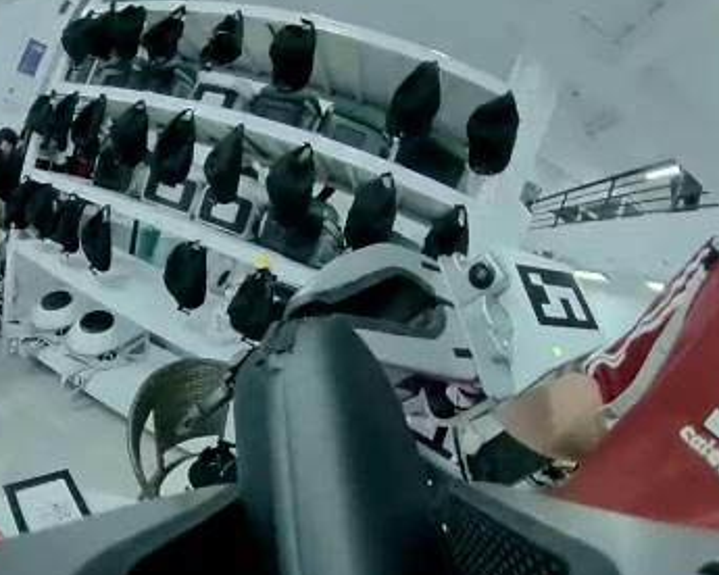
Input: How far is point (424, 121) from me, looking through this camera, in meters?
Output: 0.954m
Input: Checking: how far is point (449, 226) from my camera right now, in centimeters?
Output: 92.7cm
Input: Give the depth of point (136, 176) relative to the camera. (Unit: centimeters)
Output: 123.8cm
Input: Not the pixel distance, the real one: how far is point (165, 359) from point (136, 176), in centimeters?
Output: 103.3cm
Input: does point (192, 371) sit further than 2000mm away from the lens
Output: no
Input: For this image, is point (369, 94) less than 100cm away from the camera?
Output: no
